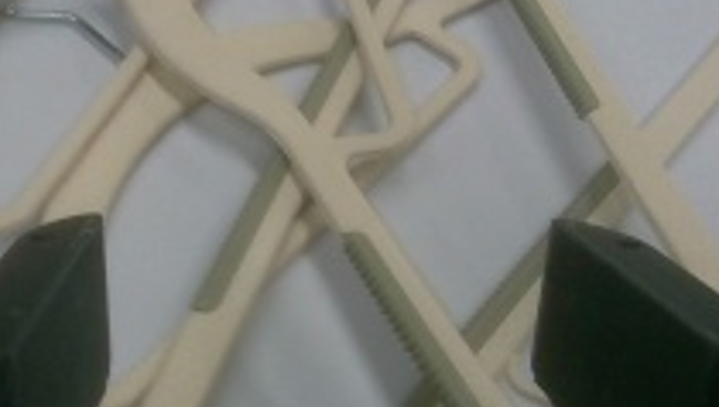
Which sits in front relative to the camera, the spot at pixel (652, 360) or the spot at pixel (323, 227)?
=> spot at pixel (652, 360)
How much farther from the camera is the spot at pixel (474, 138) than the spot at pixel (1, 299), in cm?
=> 14.6
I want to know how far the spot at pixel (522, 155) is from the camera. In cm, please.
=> 21.9
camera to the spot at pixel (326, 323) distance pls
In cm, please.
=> 17.9
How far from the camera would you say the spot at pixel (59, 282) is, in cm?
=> 7.9
